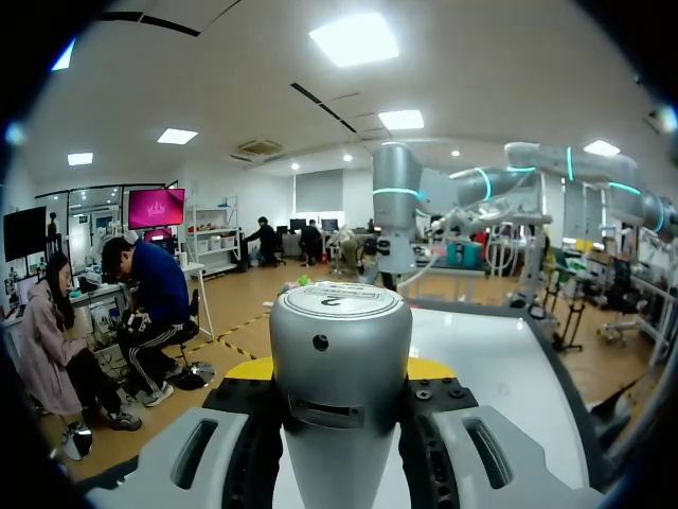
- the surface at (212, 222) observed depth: 14 ft
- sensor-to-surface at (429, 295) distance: 9 ft
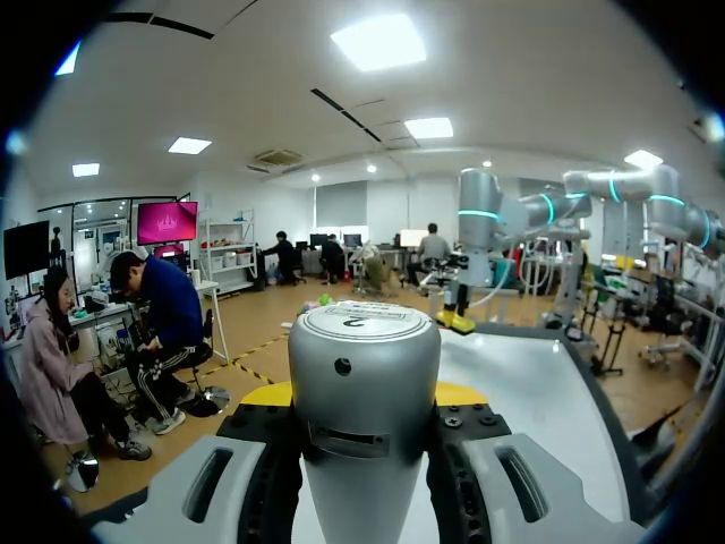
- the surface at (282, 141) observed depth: 10 ft
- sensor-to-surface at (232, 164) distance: 12 ft
